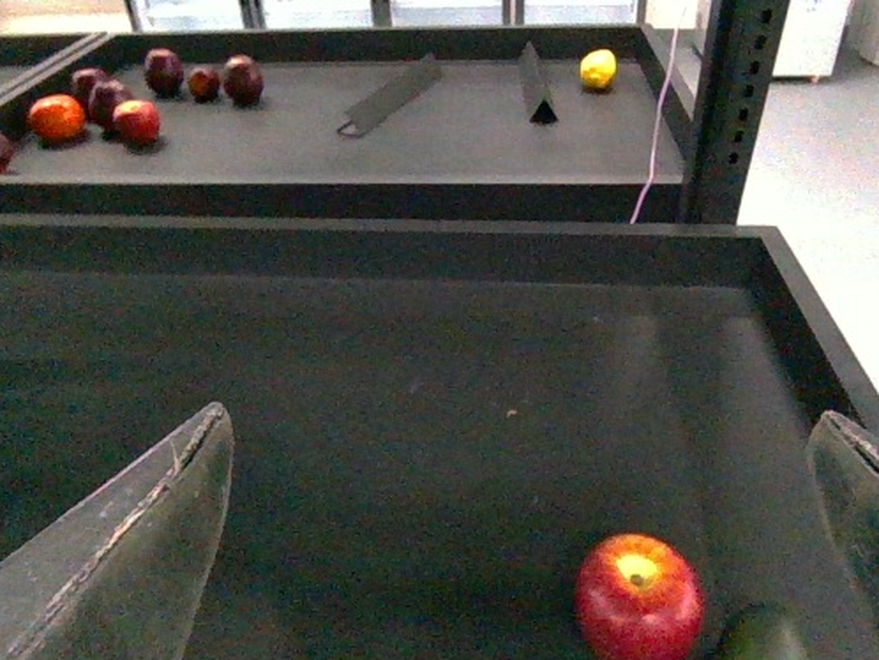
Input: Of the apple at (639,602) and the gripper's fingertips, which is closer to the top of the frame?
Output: the gripper's fingertips
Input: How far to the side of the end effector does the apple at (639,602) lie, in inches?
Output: 3.9 in to the right
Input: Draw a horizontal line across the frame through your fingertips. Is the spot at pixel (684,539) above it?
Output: no
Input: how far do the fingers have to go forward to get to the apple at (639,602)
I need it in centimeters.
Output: 19.7 cm
